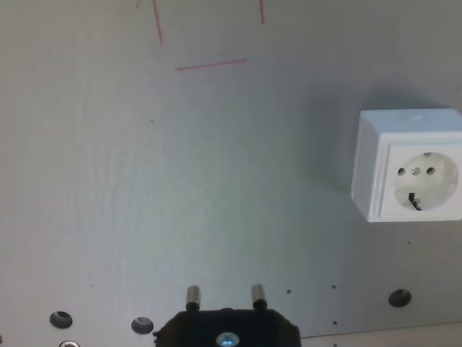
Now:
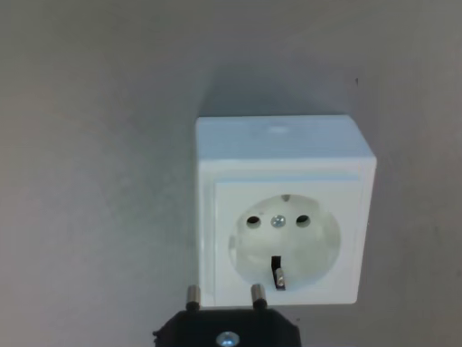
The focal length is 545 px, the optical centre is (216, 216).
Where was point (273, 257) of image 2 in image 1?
[410, 193]
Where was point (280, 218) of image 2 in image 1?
[417, 169]
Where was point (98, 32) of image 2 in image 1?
[308, 60]
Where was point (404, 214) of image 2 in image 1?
out of view
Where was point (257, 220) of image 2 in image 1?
[402, 170]
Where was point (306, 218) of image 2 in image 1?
[432, 169]
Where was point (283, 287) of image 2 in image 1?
[420, 209]
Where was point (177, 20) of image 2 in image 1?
[355, 53]
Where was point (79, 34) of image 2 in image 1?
[296, 62]
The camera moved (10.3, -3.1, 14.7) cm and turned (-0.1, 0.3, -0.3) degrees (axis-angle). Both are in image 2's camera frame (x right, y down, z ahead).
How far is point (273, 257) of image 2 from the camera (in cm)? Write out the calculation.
Match in image 1: (410, 193)
Lens distortion: small
With the camera's turn undone = (410, 193) rotated by (0.1, -0.3, 0.3) degrees = (407, 193)
Disparity in x = 407 − 273 = 134 px
Pixels from centre = 407 − 216 = 191 px
Depth = (focal length × move right − pixels from centre × move ahead) ÷ disparity = (545 × 10.3 − 191 × 14.7) ÷ 134 = (5613.5 − 2807.7) ÷ 134 = 2805.8 ÷ 134 = 20.9 cm
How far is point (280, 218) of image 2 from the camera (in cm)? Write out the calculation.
Match in image 1: (417, 169)
Lens distortion: small
With the camera's turn undone = (417, 169) rotated by (0.1, -0.3, 0.3) degrees = (414, 169)
Disparity in x = 414 − 280 = 134 px
Pixels from centre = 414 − 216 = 198 px
Depth = (focal length × move right − pixels from centre × move ahead) ÷ disparity = (545 × 10.3 − 198 × 14.7) ÷ 134 = (5613.5 − 2910.6) ÷ 134 = 2702.9 ÷ 134 = 20.2 cm
